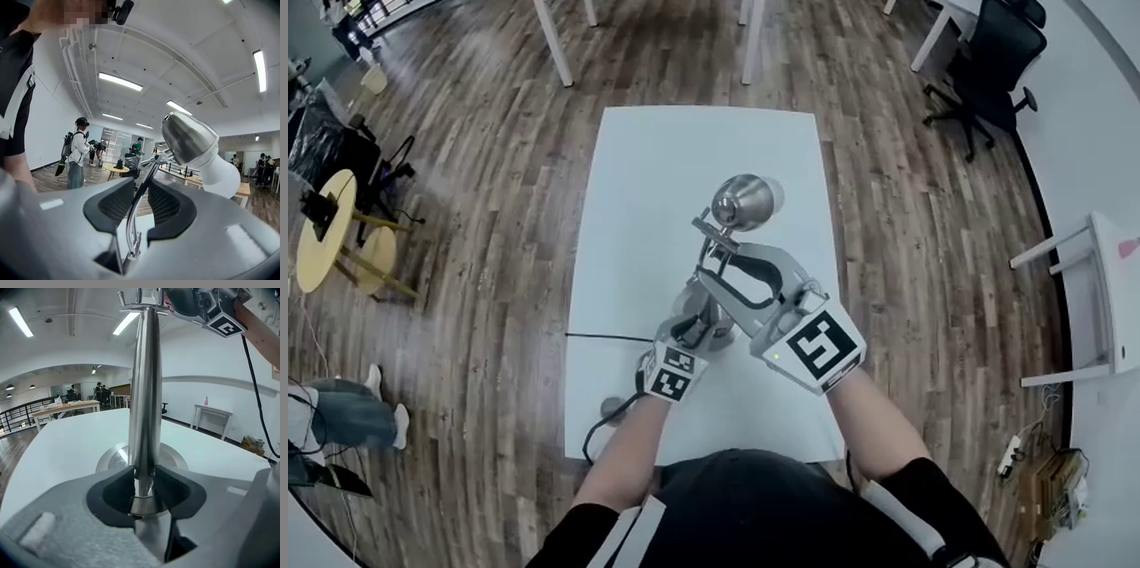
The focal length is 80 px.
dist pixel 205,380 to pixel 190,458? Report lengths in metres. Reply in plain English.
Measured point to point, pixel 205,380 and pixel 190,458 are 2.5 m apart.
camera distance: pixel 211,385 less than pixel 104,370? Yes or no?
Yes.
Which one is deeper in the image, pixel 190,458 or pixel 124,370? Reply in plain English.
Of the two, pixel 124,370 and pixel 190,458, the farther is pixel 124,370.
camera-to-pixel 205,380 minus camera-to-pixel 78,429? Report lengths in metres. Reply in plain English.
The range offset of pixel 205,380 beyond pixel 78,429 is 1.3 m.
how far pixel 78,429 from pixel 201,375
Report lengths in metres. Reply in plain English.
The distance of pixel 78,429 from pixel 201,375 is about 2.7 m.
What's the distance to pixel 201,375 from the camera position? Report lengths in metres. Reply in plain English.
The z-distance from the camera to pixel 201,375 is 1.6 m.
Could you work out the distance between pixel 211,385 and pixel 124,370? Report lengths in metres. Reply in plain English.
Going straight from pixel 211,385 to pixel 124,370 covers 4.3 m.
